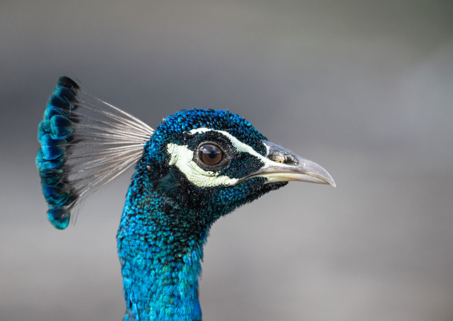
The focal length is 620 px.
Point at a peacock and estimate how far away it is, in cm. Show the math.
Location: (158, 187)
Opposite edges: (40, 149), (335, 185)
Apparent size = sqrt((335 - 40)^2 + (185 - 149)^2) = 297 px
Physical size: about 15.0 cm
Distance from the camera = focal length * physical size / apparent size = 620 * 15.0 / 297 = 31.3 cm
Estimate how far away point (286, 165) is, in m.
0.32
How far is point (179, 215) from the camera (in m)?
0.31
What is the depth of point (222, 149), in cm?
30.8
